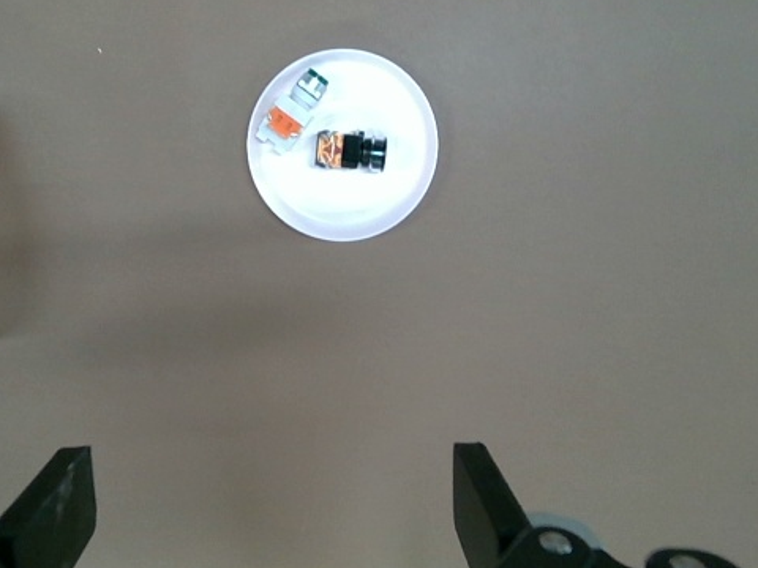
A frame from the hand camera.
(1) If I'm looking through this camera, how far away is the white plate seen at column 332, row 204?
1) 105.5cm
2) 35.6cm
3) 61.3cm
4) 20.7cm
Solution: 3)
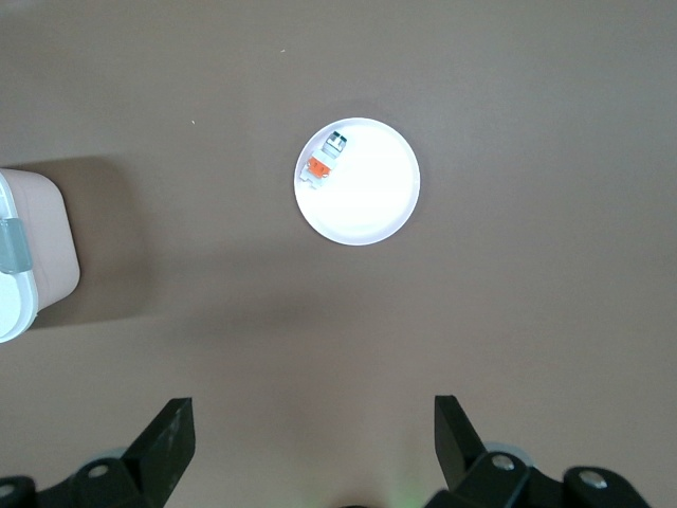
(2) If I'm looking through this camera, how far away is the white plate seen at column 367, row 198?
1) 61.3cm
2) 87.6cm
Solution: 1)
